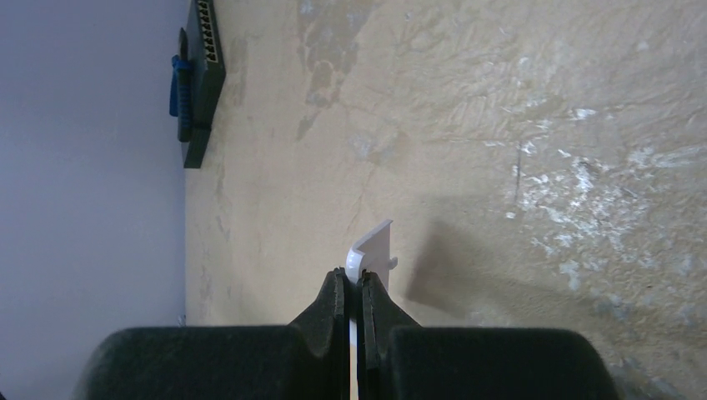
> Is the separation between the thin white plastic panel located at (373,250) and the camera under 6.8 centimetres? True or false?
false
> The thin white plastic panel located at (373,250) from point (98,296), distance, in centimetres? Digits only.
75.0
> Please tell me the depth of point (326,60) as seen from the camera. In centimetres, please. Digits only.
24.3
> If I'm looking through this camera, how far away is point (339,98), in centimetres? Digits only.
22.9
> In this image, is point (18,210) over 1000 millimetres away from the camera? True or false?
false
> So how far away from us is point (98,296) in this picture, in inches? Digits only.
26.8
